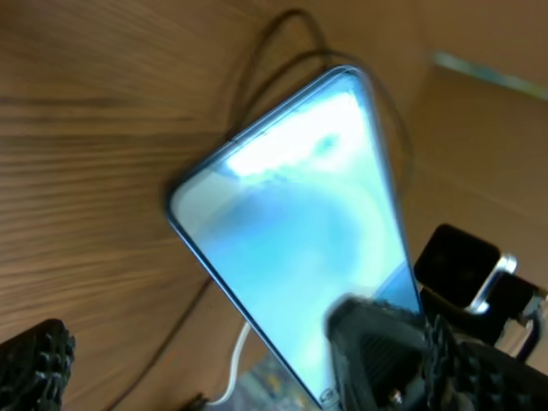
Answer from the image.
Q1. Depth estimate for point column 63, row 186, please. Answer in inches.
A1. It's about 8.9 in away.

Q2. Estimate the true distance between point column 29, row 128 and point column 114, row 285. Answer in inches.
A2. ~6.6 in

Q3. Is point column 501, row 158 in excess of 20 in from the lens? Yes or no?
A3. yes

Q4. Not the pixel distance, the real one: how far is point column 58, row 312 from point column 87, row 93 in inches?
A4. Around 6.8 in, point to point.

Q5. Which is closest to the camera between point column 29, row 128 and point column 114, row 285?
A5. Point column 29, row 128 sits closer.

